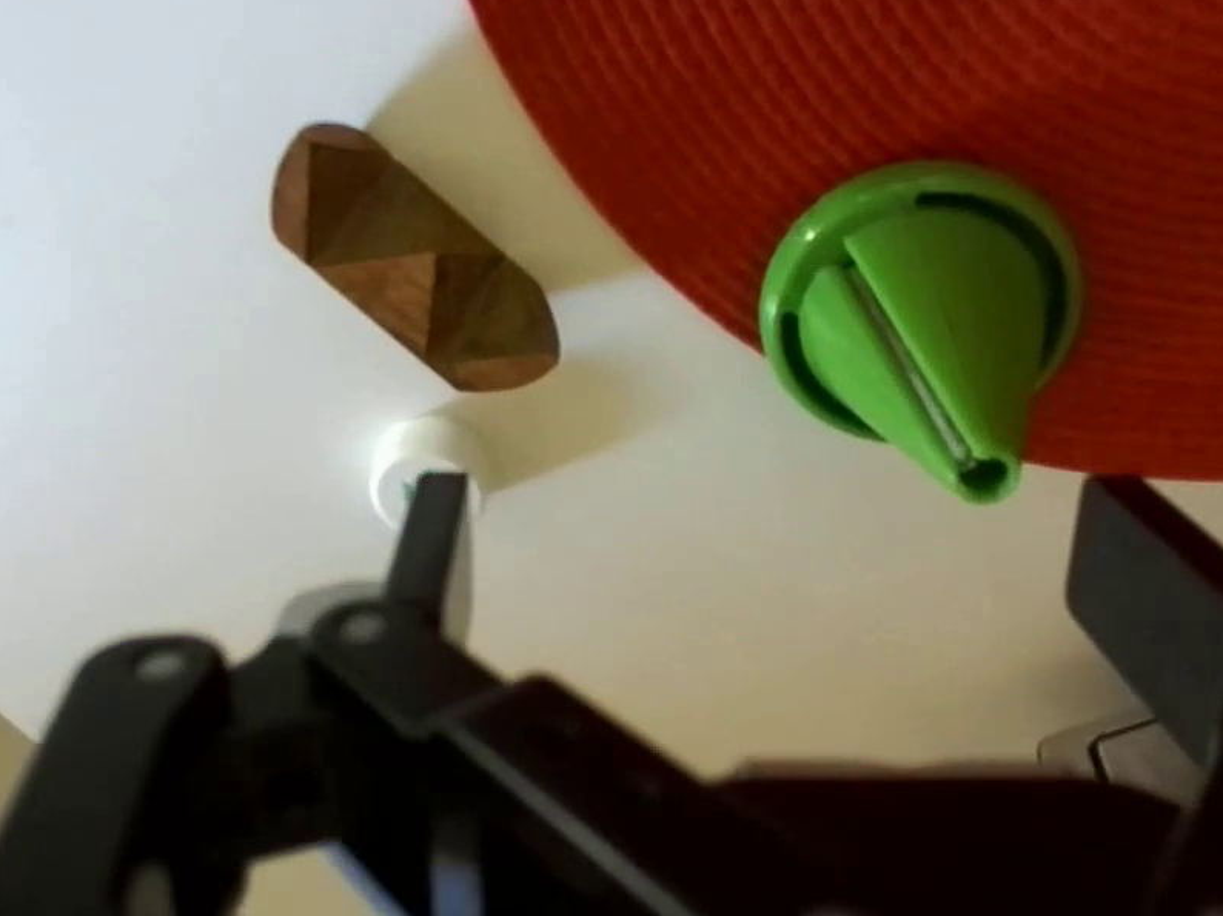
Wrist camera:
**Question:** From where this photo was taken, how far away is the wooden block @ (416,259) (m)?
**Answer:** I'd estimate 0.243 metres.

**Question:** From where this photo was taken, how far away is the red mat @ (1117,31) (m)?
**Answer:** I'd estimate 0.230 metres.

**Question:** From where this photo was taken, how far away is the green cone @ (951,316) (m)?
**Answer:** I'd estimate 0.219 metres.

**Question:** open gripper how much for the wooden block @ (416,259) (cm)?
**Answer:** 3.2 centimetres

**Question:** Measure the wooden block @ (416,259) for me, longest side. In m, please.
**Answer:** 0.074 metres end to end.

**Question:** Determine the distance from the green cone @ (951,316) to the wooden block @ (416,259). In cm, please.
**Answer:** That's roughly 11.0 centimetres.

